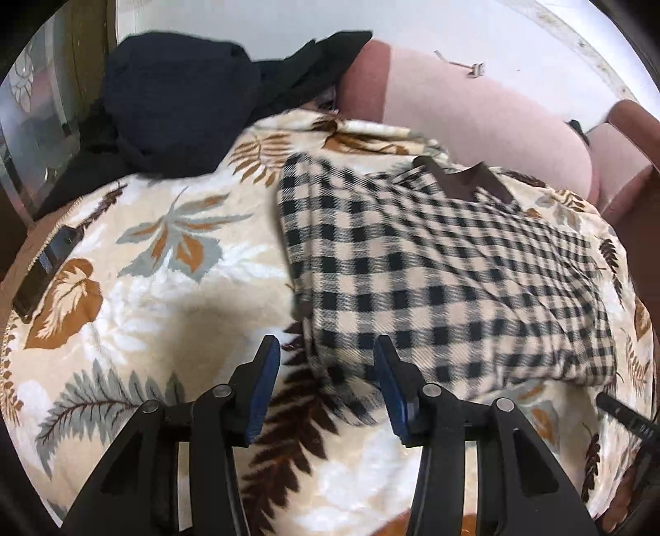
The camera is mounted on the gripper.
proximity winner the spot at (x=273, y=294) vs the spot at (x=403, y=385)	The spot at (x=403, y=385).
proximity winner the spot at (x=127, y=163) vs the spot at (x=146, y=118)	The spot at (x=146, y=118).
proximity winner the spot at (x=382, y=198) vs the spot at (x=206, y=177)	The spot at (x=382, y=198).
